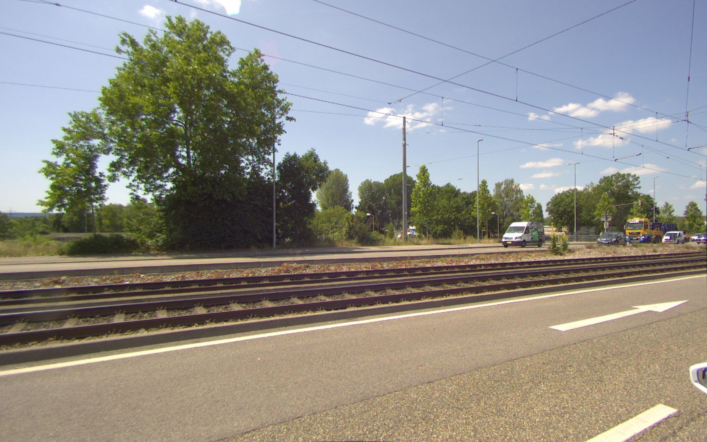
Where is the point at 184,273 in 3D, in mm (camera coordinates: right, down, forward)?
(-5182, 1450, 10962)

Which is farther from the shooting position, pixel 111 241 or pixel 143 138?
pixel 111 241

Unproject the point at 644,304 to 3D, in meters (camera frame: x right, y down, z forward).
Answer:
(5.53, 1.50, 6.96)

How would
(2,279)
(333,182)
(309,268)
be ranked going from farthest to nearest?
(333,182), (309,268), (2,279)

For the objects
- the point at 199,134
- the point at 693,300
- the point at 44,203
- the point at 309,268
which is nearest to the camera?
the point at 693,300

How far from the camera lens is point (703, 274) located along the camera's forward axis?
11492mm

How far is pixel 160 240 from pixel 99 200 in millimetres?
4252

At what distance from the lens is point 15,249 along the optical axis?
19144 mm

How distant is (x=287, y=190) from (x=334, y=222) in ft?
30.1

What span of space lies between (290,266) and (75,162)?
15.5m

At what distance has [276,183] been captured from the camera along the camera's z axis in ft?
96.8

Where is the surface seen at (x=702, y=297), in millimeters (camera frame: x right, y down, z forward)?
(7384, 1512, 7731)

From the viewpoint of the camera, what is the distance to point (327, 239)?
3023cm

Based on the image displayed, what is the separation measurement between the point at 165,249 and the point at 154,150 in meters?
6.16

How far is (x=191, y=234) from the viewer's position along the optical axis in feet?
78.4

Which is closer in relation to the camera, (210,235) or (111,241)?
(111,241)

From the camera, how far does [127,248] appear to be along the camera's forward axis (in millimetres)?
21915

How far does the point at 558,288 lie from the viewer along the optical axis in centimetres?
850

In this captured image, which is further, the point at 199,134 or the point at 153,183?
the point at 199,134

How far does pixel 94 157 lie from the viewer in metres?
21.5

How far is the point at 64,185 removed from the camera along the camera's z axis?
20454 millimetres

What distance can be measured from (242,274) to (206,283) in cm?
107

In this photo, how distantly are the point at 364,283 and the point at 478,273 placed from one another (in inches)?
170
